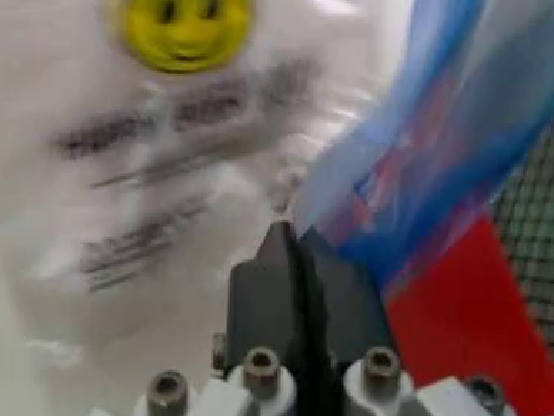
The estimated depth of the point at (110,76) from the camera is 33 centimetres.
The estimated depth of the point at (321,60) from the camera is 43 centimetres.
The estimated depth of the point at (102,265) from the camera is 34 centimetres.
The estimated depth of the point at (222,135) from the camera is 39 centimetres.
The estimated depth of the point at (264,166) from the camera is 42 centimetres.
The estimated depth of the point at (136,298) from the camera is 35 centimetres.
